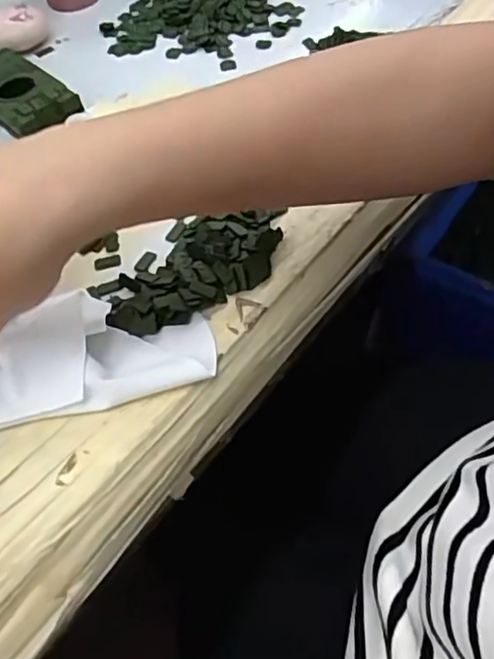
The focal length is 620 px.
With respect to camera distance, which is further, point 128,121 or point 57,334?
point 57,334

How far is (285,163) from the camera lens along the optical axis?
0.25 meters

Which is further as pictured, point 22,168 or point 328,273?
point 328,273

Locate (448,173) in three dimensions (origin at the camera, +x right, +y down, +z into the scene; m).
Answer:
(0.092, -0.072, 0.275)

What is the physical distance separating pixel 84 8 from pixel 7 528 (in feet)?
1.34

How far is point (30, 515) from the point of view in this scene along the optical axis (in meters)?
0.27

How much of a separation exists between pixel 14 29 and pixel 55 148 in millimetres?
294

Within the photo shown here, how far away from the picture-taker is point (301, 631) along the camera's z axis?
1.398 feet

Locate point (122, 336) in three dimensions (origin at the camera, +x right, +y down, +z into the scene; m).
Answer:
(-0.061, 0.003, 0.310)

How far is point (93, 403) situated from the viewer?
0.29 metres

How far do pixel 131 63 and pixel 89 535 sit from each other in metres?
0.34

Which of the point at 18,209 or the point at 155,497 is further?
the point at 155,497

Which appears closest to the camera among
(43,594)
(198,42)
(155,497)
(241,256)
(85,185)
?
(85,185)

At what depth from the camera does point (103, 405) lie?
0.29 metres

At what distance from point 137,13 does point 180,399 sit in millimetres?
340

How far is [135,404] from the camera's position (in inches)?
11.49

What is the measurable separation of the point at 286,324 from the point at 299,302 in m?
0.01

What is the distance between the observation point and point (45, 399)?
0.29m

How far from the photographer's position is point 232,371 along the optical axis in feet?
1.00

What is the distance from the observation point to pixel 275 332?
0.32 m

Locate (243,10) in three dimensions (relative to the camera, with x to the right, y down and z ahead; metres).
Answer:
(-0.003, -0.245, 0.459)

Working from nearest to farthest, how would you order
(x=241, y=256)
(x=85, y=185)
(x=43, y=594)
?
1. (x=85, y=185)
2. (x=43, y=594)
3. (x=241, y=256)

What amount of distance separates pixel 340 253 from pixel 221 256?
6.6cm
